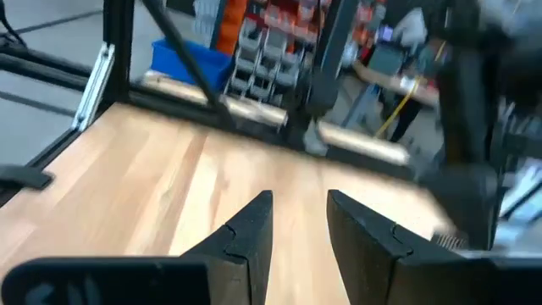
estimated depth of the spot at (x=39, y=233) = 28.5 centimetres
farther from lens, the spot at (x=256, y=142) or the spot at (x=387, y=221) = the spot at (x=256, y=142)
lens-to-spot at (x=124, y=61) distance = 47.6 centimetres
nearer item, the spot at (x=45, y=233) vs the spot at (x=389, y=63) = the spot at (x=45, y=233)
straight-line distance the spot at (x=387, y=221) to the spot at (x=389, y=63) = 225.7 centimetres
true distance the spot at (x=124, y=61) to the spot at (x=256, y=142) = 28.4 centimetres
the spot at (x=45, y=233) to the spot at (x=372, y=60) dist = 214.9 centimetres
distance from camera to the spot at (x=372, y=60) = 203.0 centimetres
